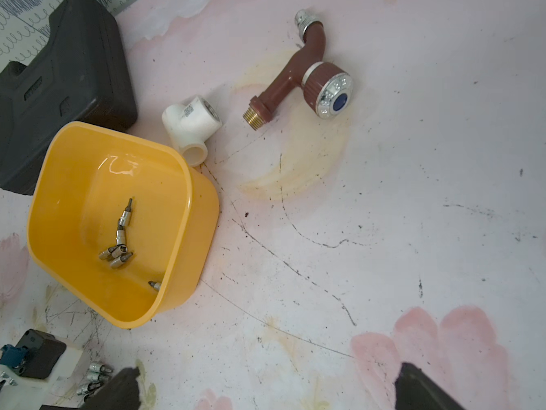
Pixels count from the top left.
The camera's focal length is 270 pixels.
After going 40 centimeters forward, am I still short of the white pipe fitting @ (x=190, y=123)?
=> no
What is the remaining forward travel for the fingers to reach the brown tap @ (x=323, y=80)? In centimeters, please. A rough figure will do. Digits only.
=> 19
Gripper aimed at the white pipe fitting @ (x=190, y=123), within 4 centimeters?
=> no
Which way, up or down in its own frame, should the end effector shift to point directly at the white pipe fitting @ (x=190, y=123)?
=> up
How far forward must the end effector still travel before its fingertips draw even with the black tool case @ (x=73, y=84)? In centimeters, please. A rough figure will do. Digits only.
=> 31
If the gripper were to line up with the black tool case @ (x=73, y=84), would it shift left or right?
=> left
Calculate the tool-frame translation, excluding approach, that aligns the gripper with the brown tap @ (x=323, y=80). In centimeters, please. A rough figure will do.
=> right 5 and up 9
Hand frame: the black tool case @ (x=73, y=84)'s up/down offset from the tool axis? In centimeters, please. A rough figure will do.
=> up 8
